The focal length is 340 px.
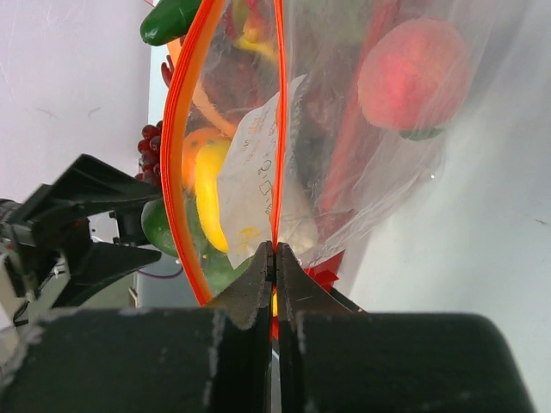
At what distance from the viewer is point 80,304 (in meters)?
0.330

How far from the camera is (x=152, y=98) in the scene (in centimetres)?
83.8

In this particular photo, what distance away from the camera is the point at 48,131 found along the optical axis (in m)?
0.789

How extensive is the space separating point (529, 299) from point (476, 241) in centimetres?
5.8

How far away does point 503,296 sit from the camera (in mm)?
279

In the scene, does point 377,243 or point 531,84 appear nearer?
point 531,84

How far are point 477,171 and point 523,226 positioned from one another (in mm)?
56

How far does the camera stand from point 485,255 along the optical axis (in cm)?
28.6

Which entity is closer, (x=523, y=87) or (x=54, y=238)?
(x=523, y=87)

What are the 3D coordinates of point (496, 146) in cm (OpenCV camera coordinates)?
(17.6, -4.6, 27.3)

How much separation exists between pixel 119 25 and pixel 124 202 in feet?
2.217

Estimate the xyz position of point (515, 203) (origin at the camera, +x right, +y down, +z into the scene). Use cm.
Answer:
(18.7, 0.0, 26.6)

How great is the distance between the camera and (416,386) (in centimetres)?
3.0

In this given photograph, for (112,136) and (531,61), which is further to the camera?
(112,136)

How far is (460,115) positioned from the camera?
0.291 m

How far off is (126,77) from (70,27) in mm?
147

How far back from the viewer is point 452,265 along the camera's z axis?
0.308 metres

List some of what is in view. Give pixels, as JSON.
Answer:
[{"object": "pink peach", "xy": [413, 73]}, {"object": "clear bag", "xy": [379, 176]}]
